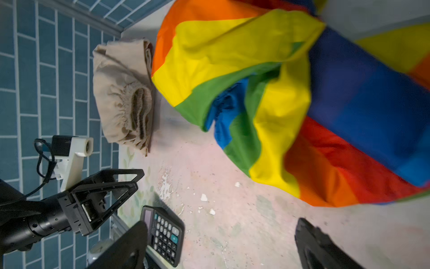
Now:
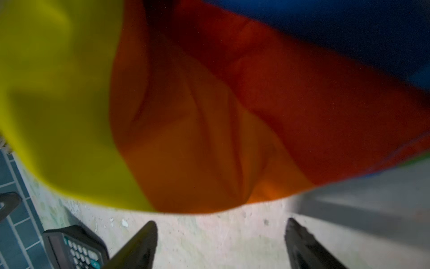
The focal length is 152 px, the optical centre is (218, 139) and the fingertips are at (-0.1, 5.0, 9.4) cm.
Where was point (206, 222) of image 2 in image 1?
[283, 219]
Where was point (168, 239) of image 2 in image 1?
[249, 227]
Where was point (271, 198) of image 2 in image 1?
[336, 206]
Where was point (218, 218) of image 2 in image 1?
[293, 217]
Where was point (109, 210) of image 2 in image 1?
[201, 200]
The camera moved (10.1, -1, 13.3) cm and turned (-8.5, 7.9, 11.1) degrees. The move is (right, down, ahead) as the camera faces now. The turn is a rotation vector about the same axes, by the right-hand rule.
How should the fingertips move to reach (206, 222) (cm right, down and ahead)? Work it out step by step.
Match in image 1: (283, 219)
Lens distortion: small
Without the rotation = (283, 219) rotated by (8.5, -7.9, -11.1) degrees = (267, 179)
Shift in x = 267 − 206 = 61 px
Pixels from centre = 267 − 218 = 49 px
Depth = (focal length × move right − pixels from centre × move ahead) ÷ shift = (152 × 10.1 − 49 × 13.3) ÷ 61 = (1535.2 − 651.7) ÷ 61 = 883.5 ÷ 61 = 14.5 cm
Right of the camera ≈ -1.1 cm
Down from the camera ≈ 7.4 cm
From the fingertips = (right, down, depth) − fingertips = (-1.1, 7.4, 14.5) − (-0.1, 5.0, 9.4) = (-1.0, 2.4, 5.1) cm
Would closing now pinch that exact spot? no
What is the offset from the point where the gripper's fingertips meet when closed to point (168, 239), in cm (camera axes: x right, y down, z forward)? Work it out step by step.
Match in image 1: (249, 227)
Lens distortion: small
Without the rotation = (249, 227) rotated by (8.5, -7.9, -11.1) degrees = (239, 193)
Shift in x = 239 − 168 = 71 px
Pixels from centre = 239 − 218 = 21 px
Depth = (focal length × move right − pixels from centre × move ahead) ÷ shift = (152 × 10.1 − 21 × 13.3) ÷ 71 = (1535.2 − 279.3) ÷ 71 = 1255.9 ÷ 71 = 17.7 cm
Right of the camera ≈ -5.8 cm
Down from the camera ≈ 11.0 cm
From the fingertips = (right, down, depth) − fingertips = (-5.8, 11.0, 17.7) − (-0.1, 5.0, 9.4) = (-5.7, 6.0, 8.3) cm
Would closing now pinch that exact spot? no
